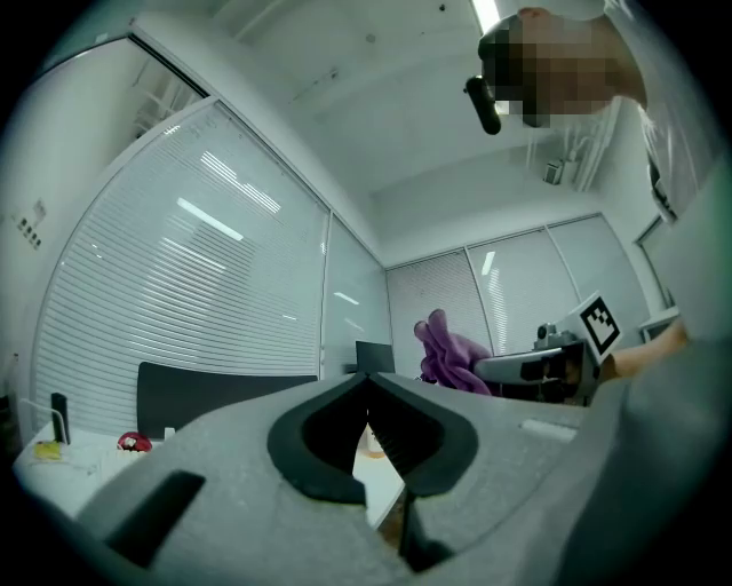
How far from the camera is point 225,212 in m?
0.651

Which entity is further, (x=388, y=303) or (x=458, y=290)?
(x=388, y=303)

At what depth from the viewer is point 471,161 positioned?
7.847 feet

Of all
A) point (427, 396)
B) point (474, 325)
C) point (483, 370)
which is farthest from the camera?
point (474, 325)

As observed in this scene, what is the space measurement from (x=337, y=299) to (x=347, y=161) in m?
2.382

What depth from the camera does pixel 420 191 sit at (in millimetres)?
2701

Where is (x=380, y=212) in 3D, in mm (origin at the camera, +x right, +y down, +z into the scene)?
(239, -1428, 2966)

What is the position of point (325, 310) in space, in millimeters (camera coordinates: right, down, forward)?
(-288, 137, 1166)

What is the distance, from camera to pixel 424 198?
2.624 m

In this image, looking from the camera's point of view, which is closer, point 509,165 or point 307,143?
point 307,143

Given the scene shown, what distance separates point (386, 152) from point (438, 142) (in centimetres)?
86.7

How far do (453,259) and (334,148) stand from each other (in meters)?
2.412

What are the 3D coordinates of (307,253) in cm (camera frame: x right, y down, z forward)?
(-41.8, -26.1, 115.0)

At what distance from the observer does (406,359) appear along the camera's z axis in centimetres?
207.1

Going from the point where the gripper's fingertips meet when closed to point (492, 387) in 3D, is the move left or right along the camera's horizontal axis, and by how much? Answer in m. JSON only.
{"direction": "right", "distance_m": 0.121}

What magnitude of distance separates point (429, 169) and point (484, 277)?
2.118m

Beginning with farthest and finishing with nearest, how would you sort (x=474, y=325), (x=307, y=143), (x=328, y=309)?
(x=474, y=325), (x=307, y=143), (x=328, y=309)

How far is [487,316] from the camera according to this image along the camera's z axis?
178.5 cm

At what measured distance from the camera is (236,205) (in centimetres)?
70.7

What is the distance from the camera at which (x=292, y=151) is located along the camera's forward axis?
115.3 cm

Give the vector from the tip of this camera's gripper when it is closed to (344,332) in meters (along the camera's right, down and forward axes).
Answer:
(-0.183, 0.275, 1.218)

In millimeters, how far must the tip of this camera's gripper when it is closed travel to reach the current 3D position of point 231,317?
755

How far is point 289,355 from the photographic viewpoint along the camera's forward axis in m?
0.820

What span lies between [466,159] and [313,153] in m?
2.613

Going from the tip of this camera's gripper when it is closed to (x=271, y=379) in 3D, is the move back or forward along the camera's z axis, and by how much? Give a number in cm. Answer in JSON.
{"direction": "forward", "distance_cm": 55.3}

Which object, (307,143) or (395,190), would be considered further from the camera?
(395,190)

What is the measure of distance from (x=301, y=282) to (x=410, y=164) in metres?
2.801
